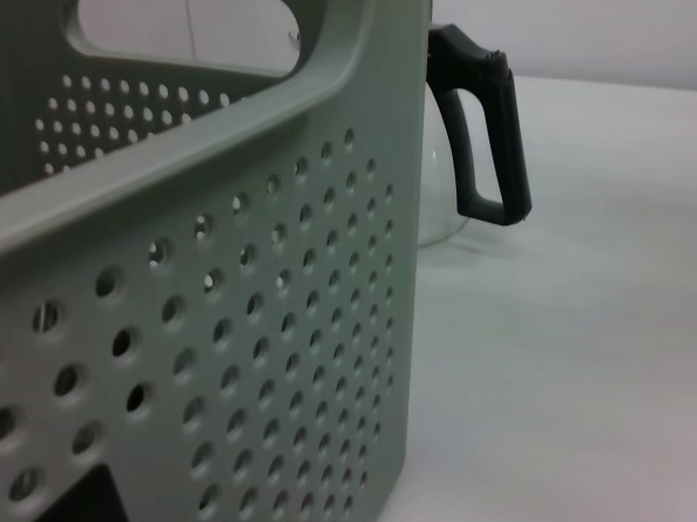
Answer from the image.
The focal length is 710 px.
How far apart, point to point, are point (690, 245) and point (181, 343) in centimeters? No need to be exact. 37cm
From the camera, how far is point (181, 343) in centimeters? No need to be exact. 12cm
Kindly provide the distance between point (173, 278) and point (162, 490). Give it in centimeters. No need to be exact. 4cm
